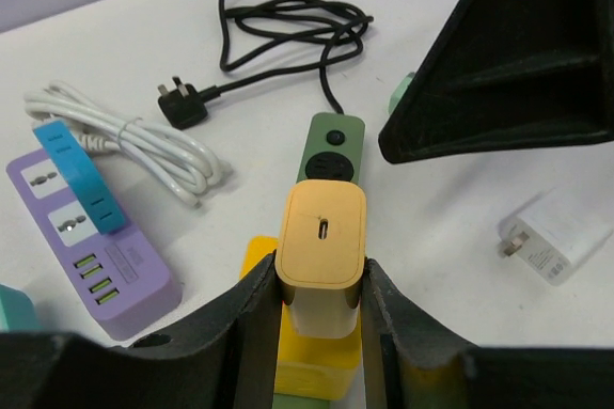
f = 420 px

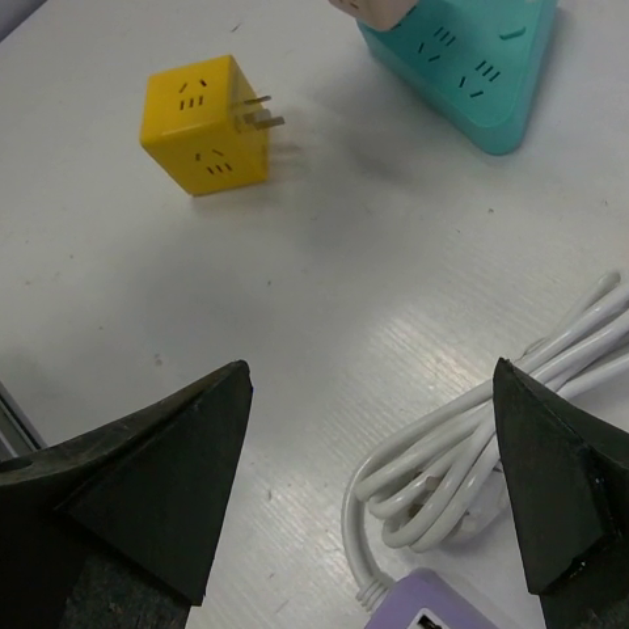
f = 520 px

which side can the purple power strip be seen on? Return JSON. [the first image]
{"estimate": "left"}
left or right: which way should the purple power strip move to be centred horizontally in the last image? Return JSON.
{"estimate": "left"}
